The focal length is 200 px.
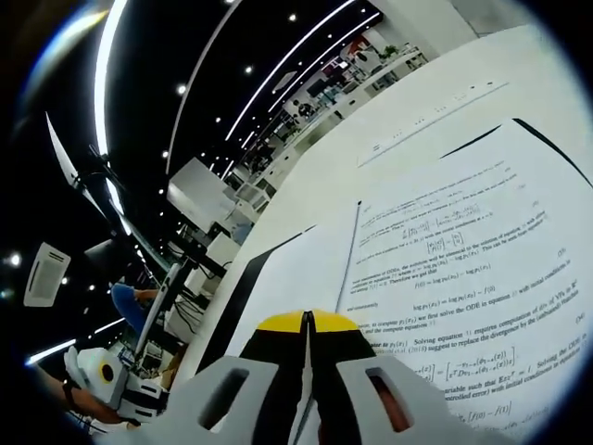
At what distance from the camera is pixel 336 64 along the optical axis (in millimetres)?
3451

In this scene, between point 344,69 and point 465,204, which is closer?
point 465,204

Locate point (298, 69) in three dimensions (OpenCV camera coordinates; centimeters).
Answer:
(-15.2, -498.9, 471.9)

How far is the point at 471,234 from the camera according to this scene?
78 mm

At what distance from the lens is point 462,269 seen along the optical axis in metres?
0.072

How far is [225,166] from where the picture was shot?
16.766ft

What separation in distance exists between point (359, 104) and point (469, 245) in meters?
2.159

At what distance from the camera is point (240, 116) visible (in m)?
4.486

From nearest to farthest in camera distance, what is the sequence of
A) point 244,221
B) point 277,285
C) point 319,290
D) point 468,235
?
point 468,235, point 319,290, point 277,285, point 244,221

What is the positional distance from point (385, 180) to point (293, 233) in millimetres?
170

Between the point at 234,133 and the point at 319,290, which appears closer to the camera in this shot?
the point at 319,290

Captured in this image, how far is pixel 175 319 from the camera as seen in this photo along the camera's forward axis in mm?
1225

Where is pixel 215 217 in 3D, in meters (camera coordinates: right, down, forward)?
(-1.930, -0.210, 3.989)

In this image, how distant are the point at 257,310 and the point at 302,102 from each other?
19.924 feet

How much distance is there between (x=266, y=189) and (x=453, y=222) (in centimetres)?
313.9

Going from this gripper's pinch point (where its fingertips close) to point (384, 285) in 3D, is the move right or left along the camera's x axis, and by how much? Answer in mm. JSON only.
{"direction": "right", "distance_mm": 45}

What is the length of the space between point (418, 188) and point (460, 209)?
50 millimetres

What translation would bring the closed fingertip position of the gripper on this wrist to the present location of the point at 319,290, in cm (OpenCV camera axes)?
(0.9, -0.9, 3.2)

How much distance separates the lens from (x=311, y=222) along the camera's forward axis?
0.285m

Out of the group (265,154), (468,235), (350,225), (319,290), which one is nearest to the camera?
(468,235)

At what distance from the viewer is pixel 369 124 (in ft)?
1.363

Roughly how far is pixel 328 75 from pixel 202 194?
411.5cm

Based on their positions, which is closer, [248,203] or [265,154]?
[248,203]

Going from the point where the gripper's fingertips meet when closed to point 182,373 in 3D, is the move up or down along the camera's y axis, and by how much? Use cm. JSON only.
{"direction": "down", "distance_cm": 26.6}

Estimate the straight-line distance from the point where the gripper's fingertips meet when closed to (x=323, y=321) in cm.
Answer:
3.2

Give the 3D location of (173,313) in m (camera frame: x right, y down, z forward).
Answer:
(-1.048, 0.700, 1.214)

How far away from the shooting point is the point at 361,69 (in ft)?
9.772
